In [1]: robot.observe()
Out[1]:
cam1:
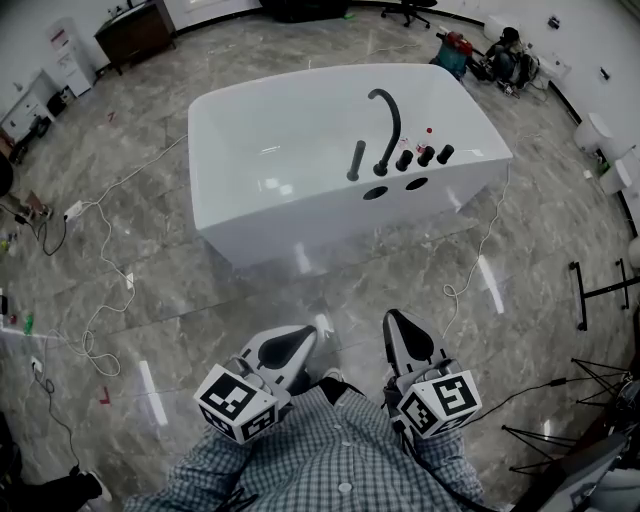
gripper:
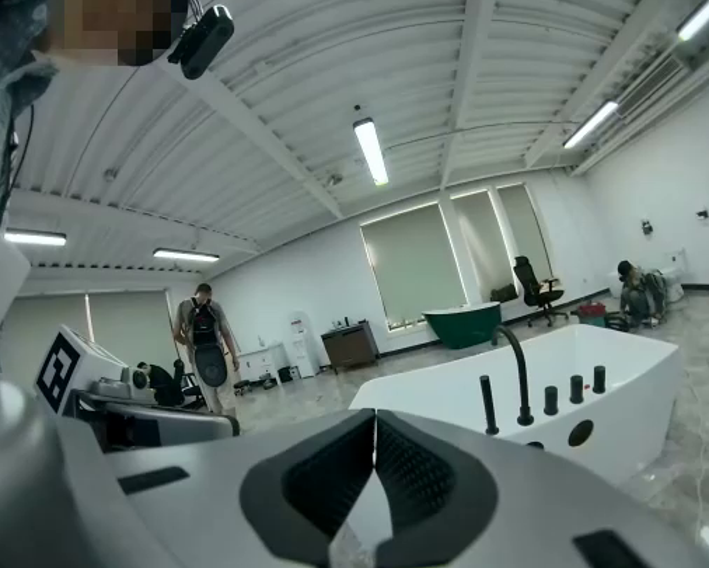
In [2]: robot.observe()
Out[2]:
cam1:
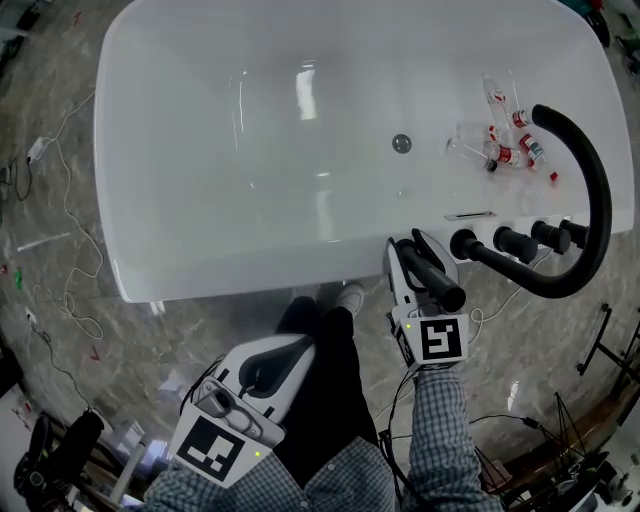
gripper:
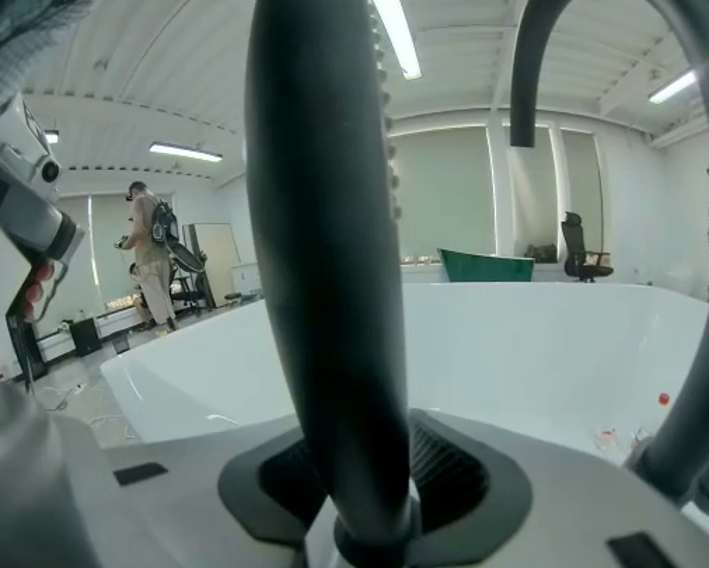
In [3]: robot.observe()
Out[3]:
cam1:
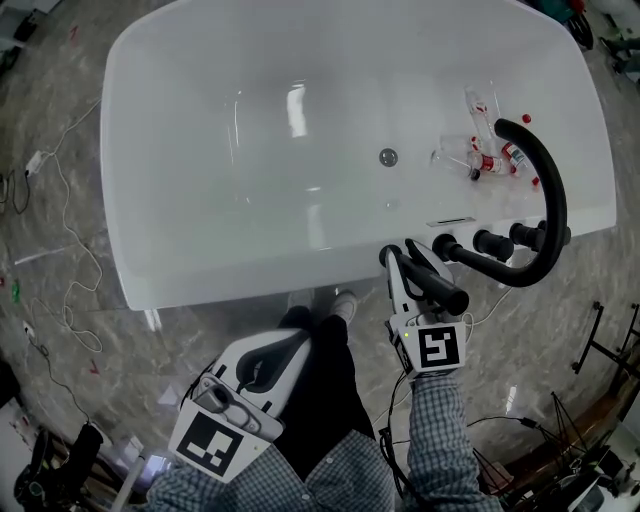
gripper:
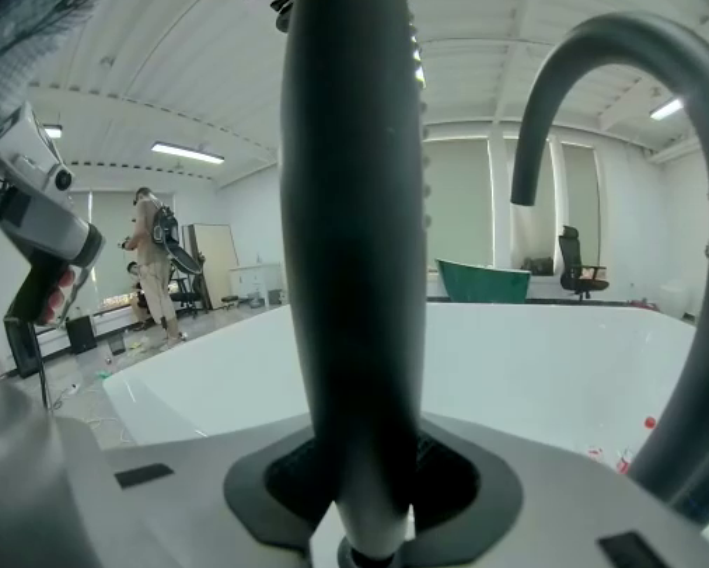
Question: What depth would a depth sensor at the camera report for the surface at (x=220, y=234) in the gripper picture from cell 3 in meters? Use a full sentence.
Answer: From the look of it, the surface at (x=220, y=234) in the gripper picture from cell 3 is 4.59 metres from the camera.

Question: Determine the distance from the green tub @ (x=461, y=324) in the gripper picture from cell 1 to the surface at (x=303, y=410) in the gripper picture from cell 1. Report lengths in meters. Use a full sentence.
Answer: The green tub @ (x=461, y=324) in the gripper picture from cell 1 and the surface at (x=303, y=410) in the gripper picture from cell 1 sit about 2.69 metres from each other.

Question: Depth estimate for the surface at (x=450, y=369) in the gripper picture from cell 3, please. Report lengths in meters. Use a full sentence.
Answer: The distance from the camera to the surface at (x=450, y=369) in the gripper picture from cell 3 is 0.70 metres.

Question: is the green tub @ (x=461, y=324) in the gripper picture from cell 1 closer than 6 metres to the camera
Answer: yes

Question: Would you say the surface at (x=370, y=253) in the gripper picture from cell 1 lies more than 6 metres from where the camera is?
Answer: no

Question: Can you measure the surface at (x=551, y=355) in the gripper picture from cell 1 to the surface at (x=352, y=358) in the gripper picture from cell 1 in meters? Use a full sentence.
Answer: distance from the surface at (x=551, y=355) in the gripper picture from cell 1 to the surface at (x=352, y=358) in the gripper picture from cell 1 is roughly 3.14 metres

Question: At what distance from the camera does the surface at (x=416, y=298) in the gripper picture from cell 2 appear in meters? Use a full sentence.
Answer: The picture puts the surface at (x=416, y=298) in the gripper picture from cell 2 at a depth of 0.76 metres.

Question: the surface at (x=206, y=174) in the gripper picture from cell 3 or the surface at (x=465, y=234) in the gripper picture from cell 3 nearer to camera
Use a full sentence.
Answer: Of the surface at (x=206, y=174) in the gripper picture from cell 3 and the surface at (x=465, y=234) in the gripper picture from cell 3, the lower depth value goes to the surface at (x=465, y=234) in the gripper picture from cell 3.

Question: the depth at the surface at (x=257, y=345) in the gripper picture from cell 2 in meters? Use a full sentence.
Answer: The surface at (x=257, y=345) in the gripper picture from cell 2 is at a depth of 0.65 metres.

